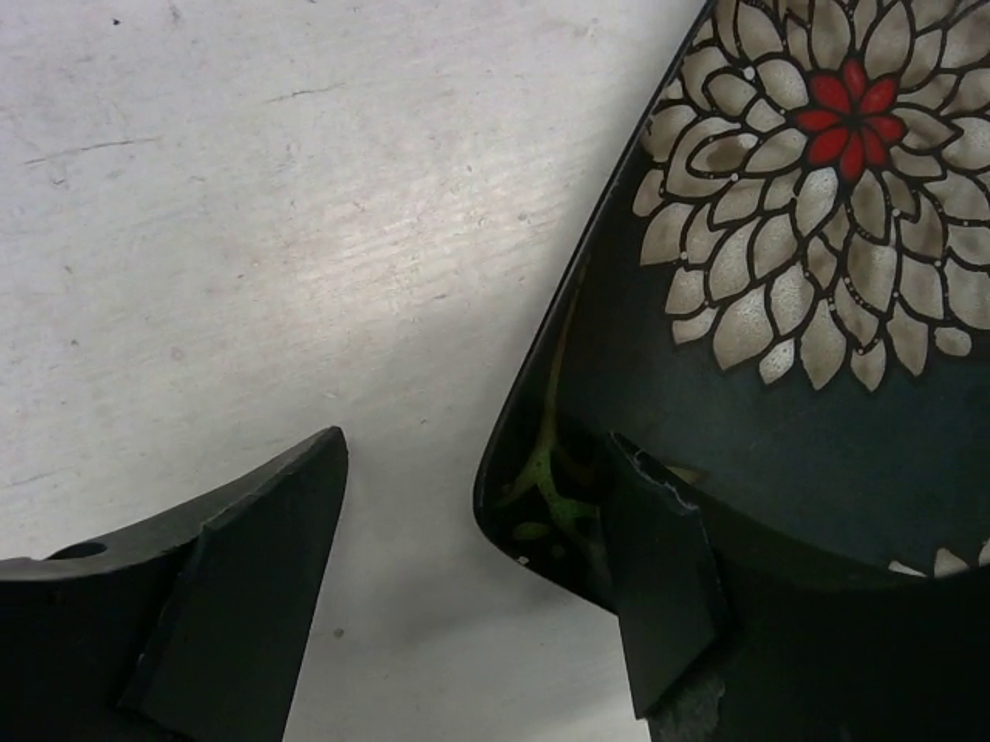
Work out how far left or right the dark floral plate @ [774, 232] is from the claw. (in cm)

About 7.8 cm to the right.

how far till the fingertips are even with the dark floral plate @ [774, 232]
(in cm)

Estimated 4.6 cm.

